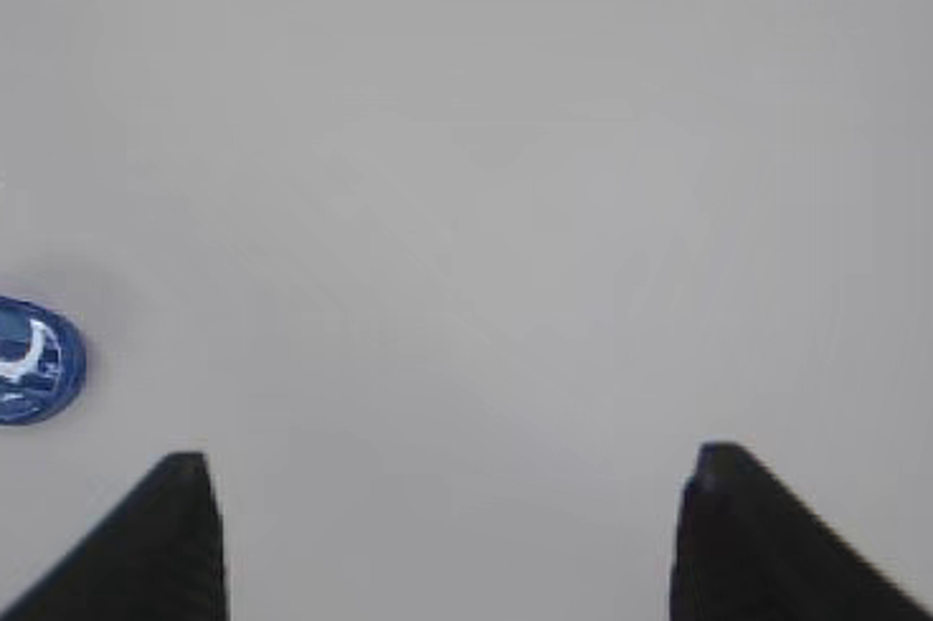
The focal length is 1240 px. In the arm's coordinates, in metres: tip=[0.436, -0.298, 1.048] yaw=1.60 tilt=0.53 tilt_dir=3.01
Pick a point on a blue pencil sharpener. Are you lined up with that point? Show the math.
Blue pencil sharpener: pixel (8, 366)
Where the gripper would land: (348, 382)
Offset right in the image ≈ -0.097 m
Offset up in the image ≈ 0.007 m
Image right, in the arm's axes = (cos(yaw), sin(yaw)) = (cos(1.60), sin(1.60)) = (-0.029, 1.000)
Image up, in the arm's axes = (-sin(yaw), cos(yaw)) = (-1.000, -0.029)
Move = offset right × image right + offset up × image up = -0.097 × (-0.029, 1.000) + 0.007 × (-1.000, -0.029) = (-0.004, -0.097) m
Target = tip + move = (0.436, -0.298) + (-0.004, -0.097) = (0.432, -0.395) m
Length of the move = √((-0.004)² + (-0.097)²) = 0.097 m
Lined up (within 0.02 m)? 0.097 ≥ 0.02, so no
